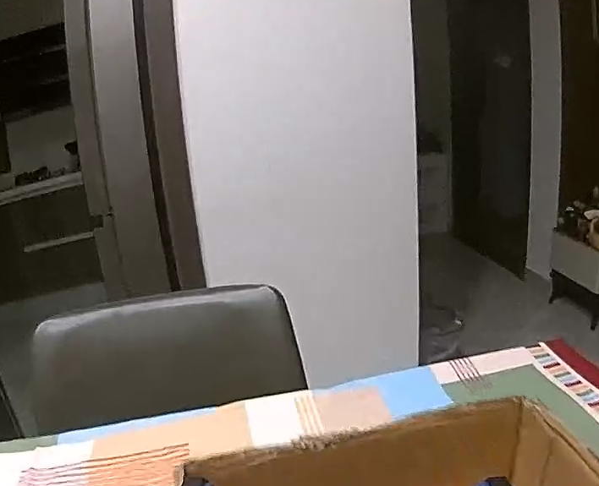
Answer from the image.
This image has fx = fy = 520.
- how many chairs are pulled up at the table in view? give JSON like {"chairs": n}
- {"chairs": 1}
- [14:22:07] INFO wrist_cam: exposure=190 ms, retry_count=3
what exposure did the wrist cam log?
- 190 ms
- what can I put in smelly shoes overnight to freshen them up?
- Baking soda
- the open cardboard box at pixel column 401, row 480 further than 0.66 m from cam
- No
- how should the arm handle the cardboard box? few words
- Grip a side wall gently, don't crush it
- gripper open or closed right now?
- I can't tell, since the gripper's jaws aren't clearly visible in this view.
